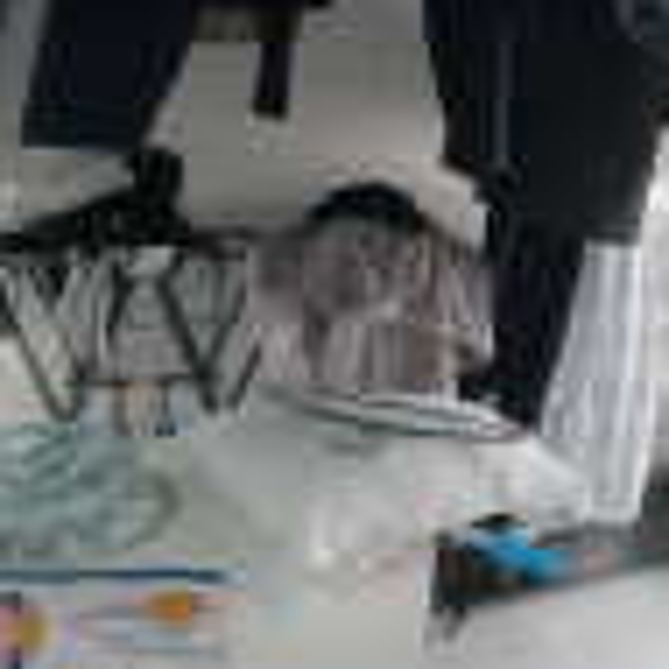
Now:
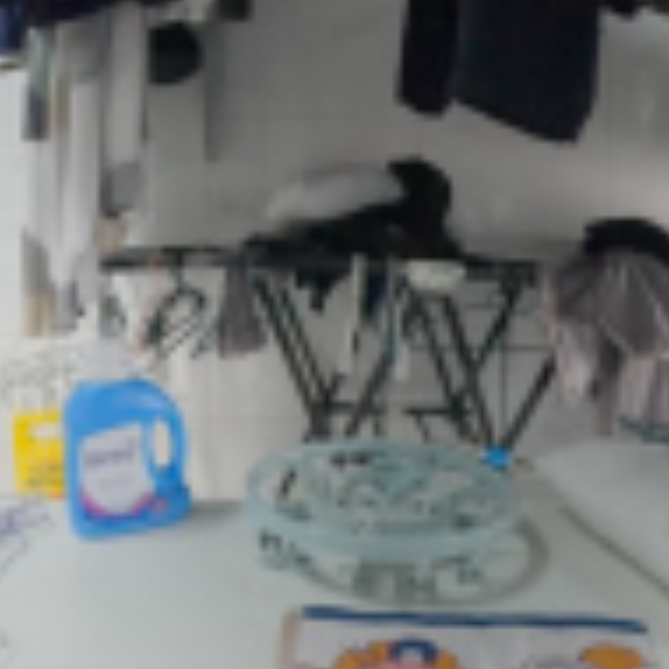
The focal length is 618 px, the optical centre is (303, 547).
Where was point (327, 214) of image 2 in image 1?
[65, 207]
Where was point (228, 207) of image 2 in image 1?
out of view
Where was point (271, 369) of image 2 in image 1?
[32, 349]
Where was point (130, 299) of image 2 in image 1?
out of view
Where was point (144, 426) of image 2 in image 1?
out of view
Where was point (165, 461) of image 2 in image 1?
out of view
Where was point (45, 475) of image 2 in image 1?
out of view
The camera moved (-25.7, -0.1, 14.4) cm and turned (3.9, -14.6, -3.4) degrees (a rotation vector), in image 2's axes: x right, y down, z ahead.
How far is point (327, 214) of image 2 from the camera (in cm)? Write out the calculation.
Same point in image 1: (65, 207)
Lens distortion: too large to triangulate
Estimated depth ≈ 132.7 cm
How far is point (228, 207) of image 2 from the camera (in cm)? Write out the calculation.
Same point in image 1: out of view, so can't triangulate
Estimated depth ≈ 151.6 cm
